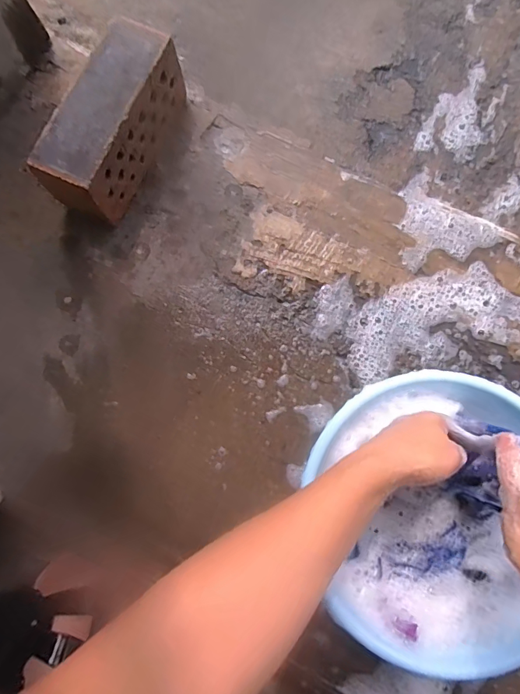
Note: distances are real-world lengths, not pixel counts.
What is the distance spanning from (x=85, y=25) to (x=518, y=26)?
2.183ft

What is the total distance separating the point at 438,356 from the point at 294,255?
0.232m

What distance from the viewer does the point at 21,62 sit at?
0.605 meters

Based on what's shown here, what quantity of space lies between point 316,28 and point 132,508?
74.2 cm

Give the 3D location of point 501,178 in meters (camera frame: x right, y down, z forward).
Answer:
(0.340, -0.237, 0.598)

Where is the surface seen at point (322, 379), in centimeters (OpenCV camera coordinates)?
(8.0, 4.3, 54.9)

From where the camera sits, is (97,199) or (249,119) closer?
(97,199)

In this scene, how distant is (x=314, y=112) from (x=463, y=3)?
0.311 m

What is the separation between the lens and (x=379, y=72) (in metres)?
0.638

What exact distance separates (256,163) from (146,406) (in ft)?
1.211

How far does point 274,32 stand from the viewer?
657 mm

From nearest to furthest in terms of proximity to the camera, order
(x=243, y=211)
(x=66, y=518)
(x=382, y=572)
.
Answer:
(x=382, y=572), (x=66, y=518), (x=243, y=211)

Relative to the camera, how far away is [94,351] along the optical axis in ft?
1.856

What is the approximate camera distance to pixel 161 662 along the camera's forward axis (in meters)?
0.213

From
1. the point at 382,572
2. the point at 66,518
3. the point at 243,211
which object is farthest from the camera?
the point at 243,211

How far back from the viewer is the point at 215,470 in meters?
0.534

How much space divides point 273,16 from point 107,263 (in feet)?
1.543

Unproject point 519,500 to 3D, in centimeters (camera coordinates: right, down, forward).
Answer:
(19.5, 11.5, 31.9)

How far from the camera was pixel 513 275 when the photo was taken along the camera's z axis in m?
0.562

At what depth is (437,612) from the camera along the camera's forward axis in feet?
1.407

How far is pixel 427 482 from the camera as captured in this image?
34.1cm

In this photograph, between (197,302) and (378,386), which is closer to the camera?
(378,386)
